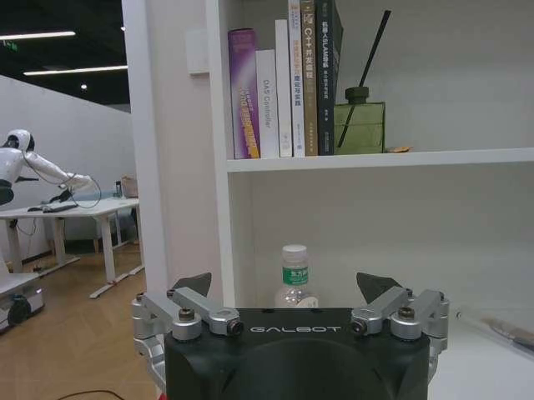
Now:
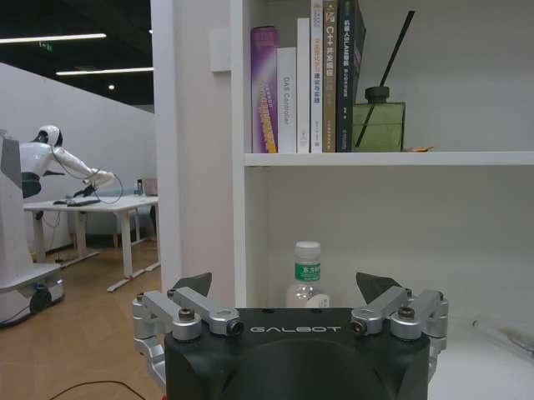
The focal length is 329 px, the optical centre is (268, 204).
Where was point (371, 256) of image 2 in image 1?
[357, 254]
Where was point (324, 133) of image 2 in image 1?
[306, 136]
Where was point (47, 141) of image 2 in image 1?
[17, 146]
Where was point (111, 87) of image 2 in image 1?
[83, 86]
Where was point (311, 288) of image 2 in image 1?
[300, 292]
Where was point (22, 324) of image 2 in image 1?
[1, 338]
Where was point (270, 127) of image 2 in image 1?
[252, 131]
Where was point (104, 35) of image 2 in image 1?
[73, 33]
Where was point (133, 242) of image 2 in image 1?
[114, 246]
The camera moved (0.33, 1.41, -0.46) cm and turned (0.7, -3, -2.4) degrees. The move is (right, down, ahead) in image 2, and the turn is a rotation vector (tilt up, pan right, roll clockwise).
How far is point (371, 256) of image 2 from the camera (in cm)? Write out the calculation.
Match in image 1: (357, 254)
Lens distortion: small
Without the rotation = (357, 254) rotated by (-0.7, 3, 2.4) degrees = (374, 263)
Disparity in y = 263 - 256 = 7 px, too small to triangulate
Depth by eye ≈ 71.3 cm
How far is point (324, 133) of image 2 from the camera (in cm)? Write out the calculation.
Match in image 1: (306, 136)
Lens distortion: small
Without the rotation = (306, 136) rotated by (-0.7, 3, 2.4) degrees = (326, 142)
Disparity in y = 142 - 133 = 9 px, too small to triangulate
Depth by eye ≈ 51.7 cm
